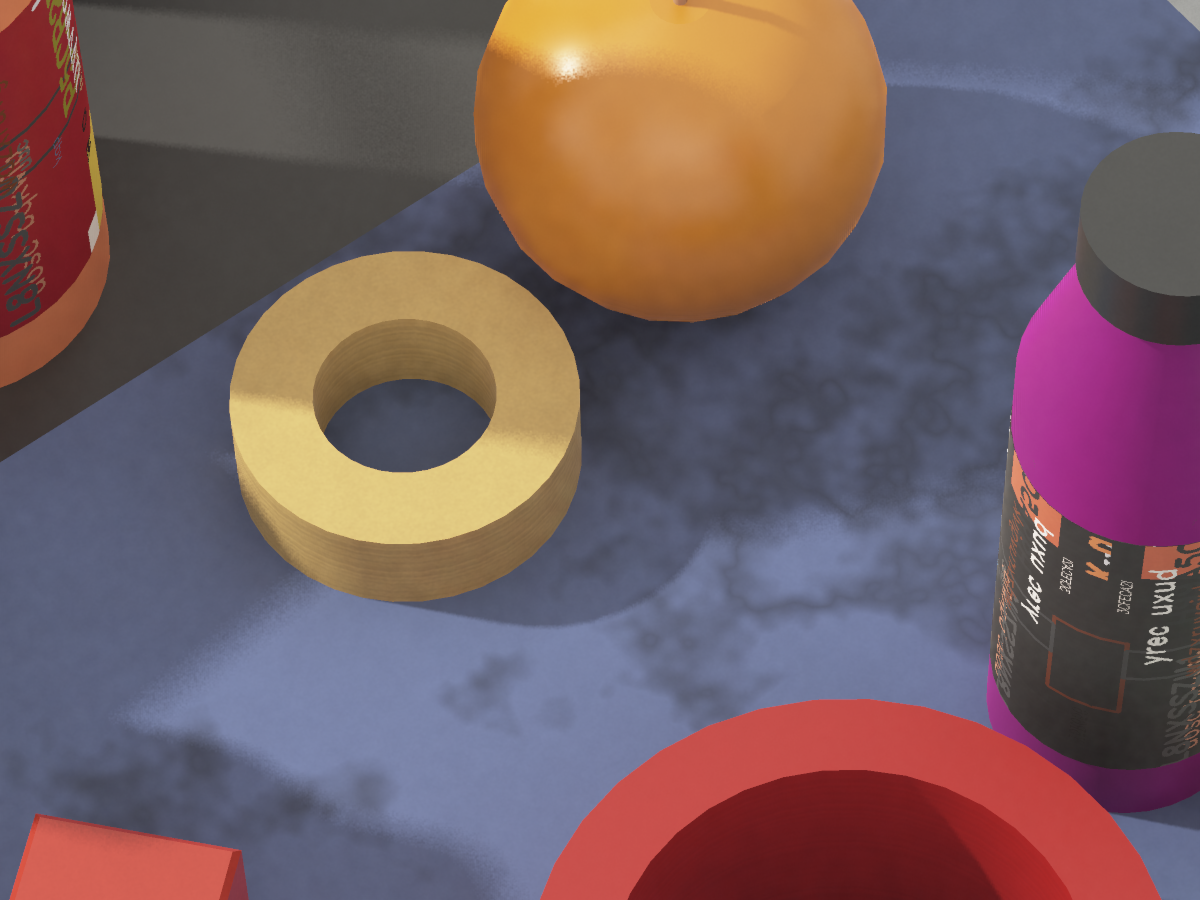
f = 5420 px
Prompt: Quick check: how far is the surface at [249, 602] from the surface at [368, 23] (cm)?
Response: 12.7 centimetres.

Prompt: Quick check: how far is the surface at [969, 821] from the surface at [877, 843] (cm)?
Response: 2.2 centimetres.

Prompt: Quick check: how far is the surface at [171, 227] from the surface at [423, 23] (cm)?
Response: 6.4 centimetres.

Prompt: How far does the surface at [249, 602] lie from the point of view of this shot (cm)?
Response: 94.0 centimetres.

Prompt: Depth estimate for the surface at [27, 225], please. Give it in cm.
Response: 93.3 centimetres.

